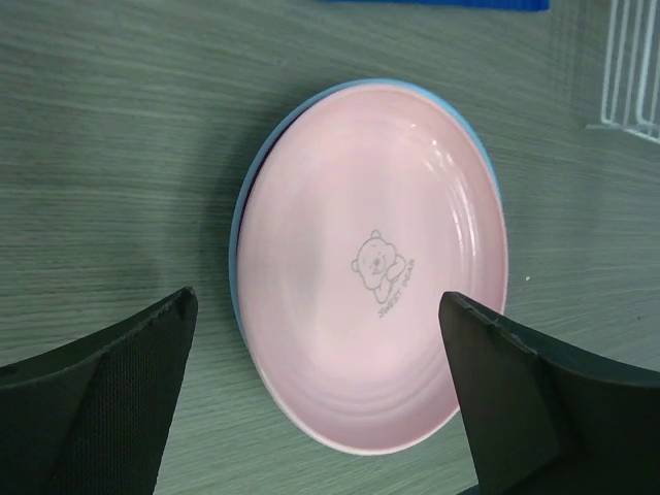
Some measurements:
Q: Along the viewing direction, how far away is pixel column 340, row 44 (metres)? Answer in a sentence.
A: Pixel column 340, row 44 lies at roughly 0.232 m from the camera.
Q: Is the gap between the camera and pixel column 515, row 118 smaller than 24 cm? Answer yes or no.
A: no
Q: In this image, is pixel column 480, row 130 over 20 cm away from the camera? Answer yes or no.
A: yes
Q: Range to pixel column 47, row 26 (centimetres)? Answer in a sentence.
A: From the viewpoint of this photo, pixel column 47, row 26 is 15.8 cm away.
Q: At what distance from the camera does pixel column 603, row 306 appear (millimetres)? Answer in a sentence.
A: The depth of pixel column 603, row 306 is 440 mm.
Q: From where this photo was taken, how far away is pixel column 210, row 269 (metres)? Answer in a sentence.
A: From the viewpoint of this photo, pixel column 210, row 269 is 0.202 m away.
